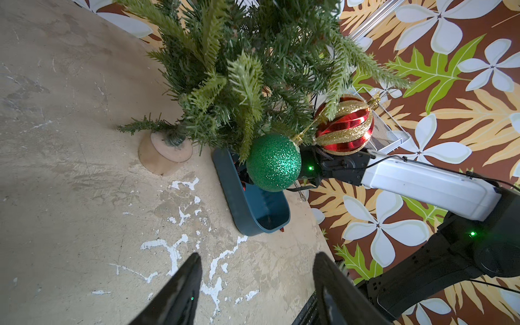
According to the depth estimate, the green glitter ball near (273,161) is one hundred sixty-nine millimetres from the camera.
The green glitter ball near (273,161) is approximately fifty-one millimetres in width.
